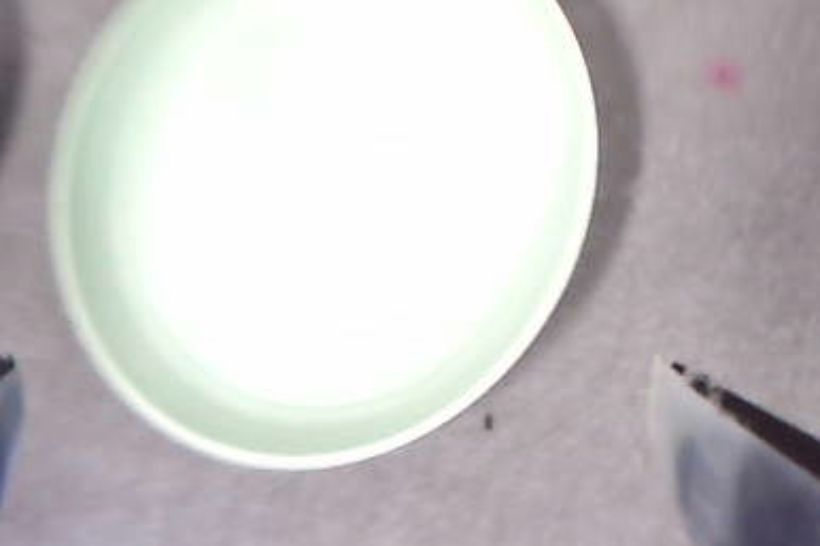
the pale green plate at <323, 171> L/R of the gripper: Left.
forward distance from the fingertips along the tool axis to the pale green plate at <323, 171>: 0.214m.
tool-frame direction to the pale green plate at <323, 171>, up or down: Down.
